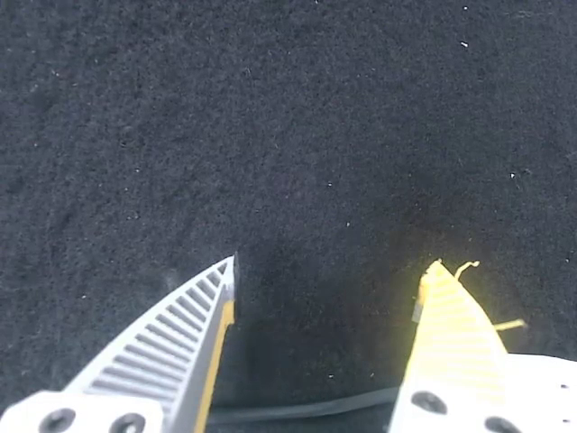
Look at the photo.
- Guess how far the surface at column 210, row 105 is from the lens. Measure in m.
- The depth of the surface at column 210, row 105 is 0.164 m.
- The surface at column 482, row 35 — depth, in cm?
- The distance from the camera to the surface at column 482, row 35 is 20.0 cm.
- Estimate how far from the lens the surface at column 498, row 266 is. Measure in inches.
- The camera is separated from the surface at column 498, row 266 by 6.9 in.
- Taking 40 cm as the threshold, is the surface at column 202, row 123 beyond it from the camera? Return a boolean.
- False
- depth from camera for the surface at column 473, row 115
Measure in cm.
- The surface at column 473, row 115 has a depth from the camera of 18.9 cm.
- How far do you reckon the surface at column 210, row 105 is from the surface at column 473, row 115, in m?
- The surface at column 473, row 115 lies at a distance from the surface at column 210, row 105 of about 0.119 m.
